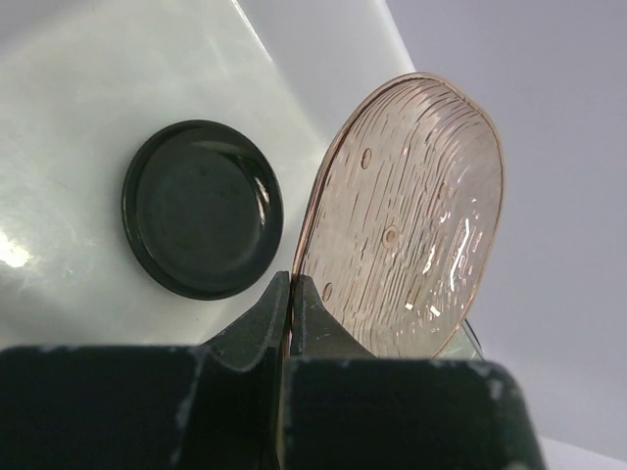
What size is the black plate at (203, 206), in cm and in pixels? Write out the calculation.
Actual span ~ 14.7 cm
Opposite edges: (202, 120), (202, 299)
Apparent span = 299 - 120 = 179 px
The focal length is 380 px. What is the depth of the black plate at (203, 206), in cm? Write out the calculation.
Depth = focal length * actual span / apparent span = 380 * 14.7 / 179 = 31.2 cm
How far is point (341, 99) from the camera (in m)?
0.394
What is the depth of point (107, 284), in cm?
28.1
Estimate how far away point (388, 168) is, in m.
0.182
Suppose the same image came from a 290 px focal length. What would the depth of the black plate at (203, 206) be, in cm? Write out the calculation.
Depth = focal length * actual span / apparent span = 290 * 14.7 / 179 = 23.8 cm
